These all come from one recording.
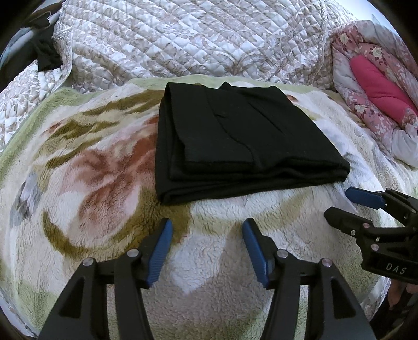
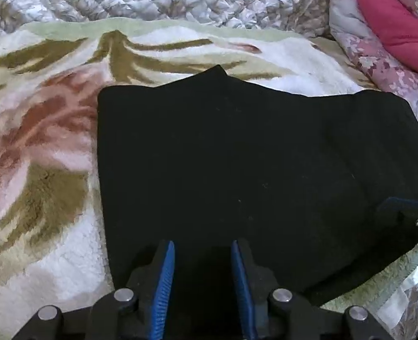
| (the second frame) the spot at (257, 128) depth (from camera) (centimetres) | 20.6 |
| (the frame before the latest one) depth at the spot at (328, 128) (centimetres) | 21.8 |
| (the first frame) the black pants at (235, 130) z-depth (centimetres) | 14.9 |
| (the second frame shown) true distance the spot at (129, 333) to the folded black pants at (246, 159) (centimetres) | 13.9 |
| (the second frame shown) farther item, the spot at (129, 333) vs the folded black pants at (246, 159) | folded black pants at (246, 159) |
